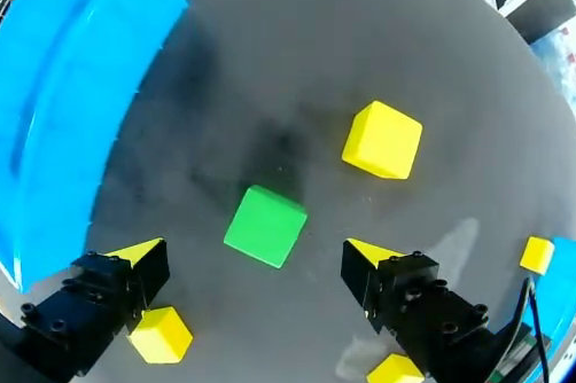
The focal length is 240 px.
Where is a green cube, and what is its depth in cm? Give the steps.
Pixel: (266, 225)
Edge pixels: (236, 212), (296, 241)
Span in the image = √((296 - 236)² + (241 - 212)²) = 67 px
Actual span ≈ 2.9 cm
Distance from the camera = focal length × actual span / span in the image = 240 × 2.9 / 67 = 10.4 cm
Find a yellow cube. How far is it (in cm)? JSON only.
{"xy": [161, 335], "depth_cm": 10.8}
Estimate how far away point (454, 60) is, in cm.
12.3
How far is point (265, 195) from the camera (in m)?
0.106
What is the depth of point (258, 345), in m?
0.128
